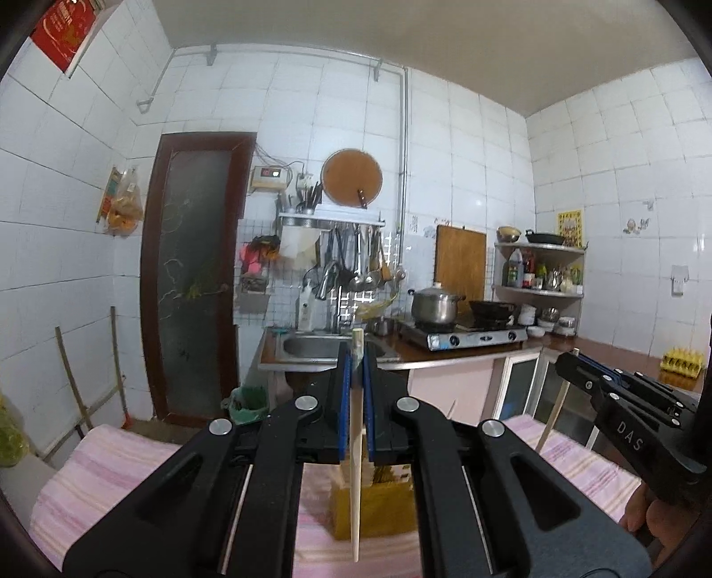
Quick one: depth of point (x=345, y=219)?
1.51 meters.

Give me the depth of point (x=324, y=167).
1.50 meters.

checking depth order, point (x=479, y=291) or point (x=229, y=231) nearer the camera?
Point (x=229, y=231).

